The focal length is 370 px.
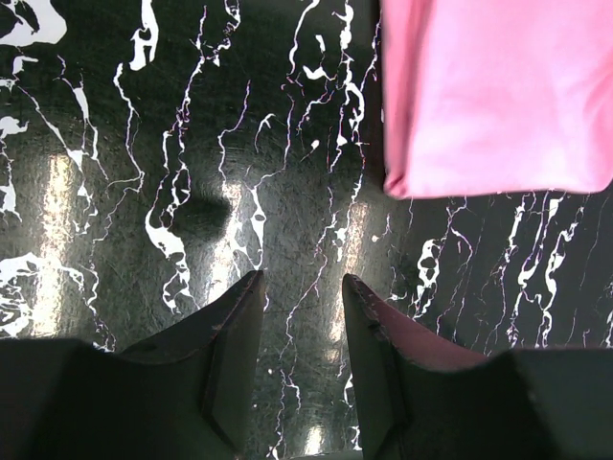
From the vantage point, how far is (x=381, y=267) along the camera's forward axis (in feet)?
1.017

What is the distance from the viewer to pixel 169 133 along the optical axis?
0.230 meters

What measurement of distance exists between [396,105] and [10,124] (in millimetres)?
241

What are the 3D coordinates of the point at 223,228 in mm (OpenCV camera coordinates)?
(-57, -3, 255)

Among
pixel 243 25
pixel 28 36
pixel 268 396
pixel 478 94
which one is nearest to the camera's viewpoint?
pixel 28 36

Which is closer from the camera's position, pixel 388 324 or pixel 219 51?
pixel 388 324

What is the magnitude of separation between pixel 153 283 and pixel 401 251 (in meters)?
0.194

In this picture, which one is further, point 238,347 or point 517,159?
point 517,159

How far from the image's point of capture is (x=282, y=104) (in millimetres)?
253

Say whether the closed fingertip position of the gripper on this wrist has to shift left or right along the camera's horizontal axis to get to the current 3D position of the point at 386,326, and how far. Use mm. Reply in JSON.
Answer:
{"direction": "right", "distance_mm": 21}

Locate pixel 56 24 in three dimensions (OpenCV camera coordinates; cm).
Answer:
(-13.5, -11.3, 19.9)

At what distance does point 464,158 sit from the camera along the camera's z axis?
0.925 ft

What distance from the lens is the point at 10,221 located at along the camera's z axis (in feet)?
0.683

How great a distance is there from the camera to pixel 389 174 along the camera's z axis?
0.945ft

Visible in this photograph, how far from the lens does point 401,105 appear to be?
0.273m

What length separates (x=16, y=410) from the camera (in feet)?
0.101

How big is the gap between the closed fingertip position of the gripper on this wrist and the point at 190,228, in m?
0.125

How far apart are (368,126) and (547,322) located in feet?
1.016

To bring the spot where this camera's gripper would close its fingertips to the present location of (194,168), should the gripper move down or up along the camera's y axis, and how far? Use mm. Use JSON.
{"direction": "up", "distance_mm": 61}

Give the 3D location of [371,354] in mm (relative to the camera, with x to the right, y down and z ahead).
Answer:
(14, 28, 85)

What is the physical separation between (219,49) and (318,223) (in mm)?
134

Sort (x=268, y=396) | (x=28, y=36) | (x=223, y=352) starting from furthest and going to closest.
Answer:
(x=268, y=396), (x=28, y=36), (x=223, y=352)

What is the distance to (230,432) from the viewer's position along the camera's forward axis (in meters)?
0.086

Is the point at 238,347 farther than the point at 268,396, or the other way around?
the point at 268,396

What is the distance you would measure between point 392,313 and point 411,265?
0.231 metres

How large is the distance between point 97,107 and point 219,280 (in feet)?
0.426

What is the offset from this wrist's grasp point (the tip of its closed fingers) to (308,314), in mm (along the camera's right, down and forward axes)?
(3, 44, 143)
